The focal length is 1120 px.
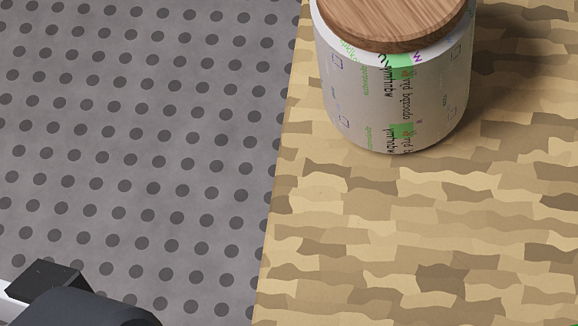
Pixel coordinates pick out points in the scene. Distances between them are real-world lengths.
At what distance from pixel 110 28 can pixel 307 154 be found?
3.997ft

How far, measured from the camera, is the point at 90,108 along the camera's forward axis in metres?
1.753

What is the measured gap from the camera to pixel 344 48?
56.7cm

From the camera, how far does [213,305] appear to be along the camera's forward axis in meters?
1.583

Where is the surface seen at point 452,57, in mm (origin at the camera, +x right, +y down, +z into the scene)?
(84, -54, 574)

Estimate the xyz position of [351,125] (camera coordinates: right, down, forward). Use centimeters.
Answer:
(3.5, -2.1, 63.2)

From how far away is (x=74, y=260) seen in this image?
163.6 cm

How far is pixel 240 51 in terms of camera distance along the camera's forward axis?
1773 mm

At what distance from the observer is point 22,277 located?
1.370 ft

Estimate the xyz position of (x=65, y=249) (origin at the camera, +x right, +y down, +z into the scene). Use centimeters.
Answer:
(-32.8, 12.7, 164.6)

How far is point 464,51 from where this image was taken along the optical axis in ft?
1.921

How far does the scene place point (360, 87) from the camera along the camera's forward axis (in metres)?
0.587

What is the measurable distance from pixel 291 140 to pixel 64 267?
0.888 feet

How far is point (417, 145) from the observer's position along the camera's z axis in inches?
25.15

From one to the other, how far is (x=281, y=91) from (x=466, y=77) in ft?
3.685
